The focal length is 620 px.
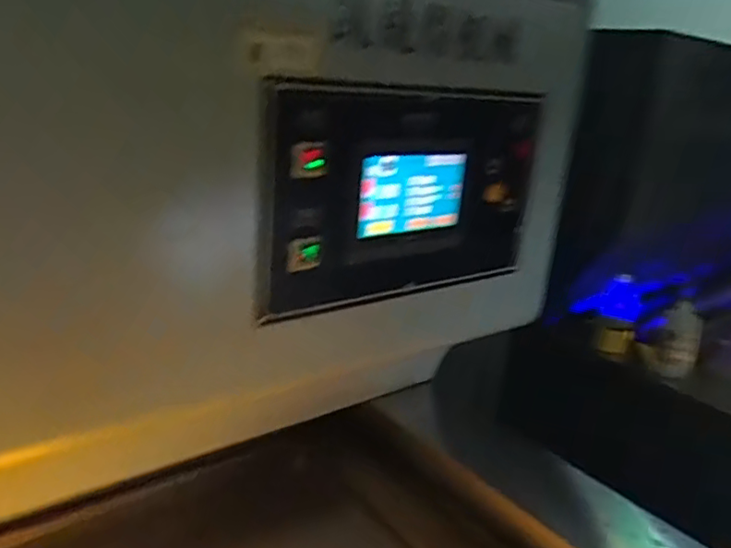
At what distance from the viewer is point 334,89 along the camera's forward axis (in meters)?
0.615

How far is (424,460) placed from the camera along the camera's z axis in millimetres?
1001

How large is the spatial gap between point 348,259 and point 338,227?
0.147ft

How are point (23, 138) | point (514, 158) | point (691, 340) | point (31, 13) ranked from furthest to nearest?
point (691, 340) → point (514, 158) → point (23, 138) → point (31, 13)

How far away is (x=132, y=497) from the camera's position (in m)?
0.988

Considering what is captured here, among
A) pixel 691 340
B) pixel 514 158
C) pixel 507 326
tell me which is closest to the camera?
pixel 514 158

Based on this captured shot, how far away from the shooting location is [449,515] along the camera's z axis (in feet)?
3.064

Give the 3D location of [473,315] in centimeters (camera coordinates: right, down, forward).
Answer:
(16.1, 6.2, 91.5)

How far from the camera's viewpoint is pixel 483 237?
33.26 inches

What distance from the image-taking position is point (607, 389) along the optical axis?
4.504ft

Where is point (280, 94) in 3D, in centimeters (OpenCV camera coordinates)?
(-8.1, -17.0, 58.3)

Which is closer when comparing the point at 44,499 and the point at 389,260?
the point at 389,260

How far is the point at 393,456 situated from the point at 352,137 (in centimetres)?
58.1

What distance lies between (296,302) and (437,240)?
221 mm

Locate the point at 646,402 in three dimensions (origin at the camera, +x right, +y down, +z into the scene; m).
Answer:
(0.609, 0.279, 1.335)

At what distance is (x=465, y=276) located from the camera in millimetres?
857

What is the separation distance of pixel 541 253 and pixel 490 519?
15.85 inches

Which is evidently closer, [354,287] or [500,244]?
[354,287]

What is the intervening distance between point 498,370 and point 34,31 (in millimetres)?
1133

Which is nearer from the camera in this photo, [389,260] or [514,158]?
[389,260]

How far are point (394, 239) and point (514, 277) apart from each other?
0.869ft

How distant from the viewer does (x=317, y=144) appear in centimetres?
62.0

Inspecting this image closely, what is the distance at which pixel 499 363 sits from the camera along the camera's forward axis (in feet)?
4.640
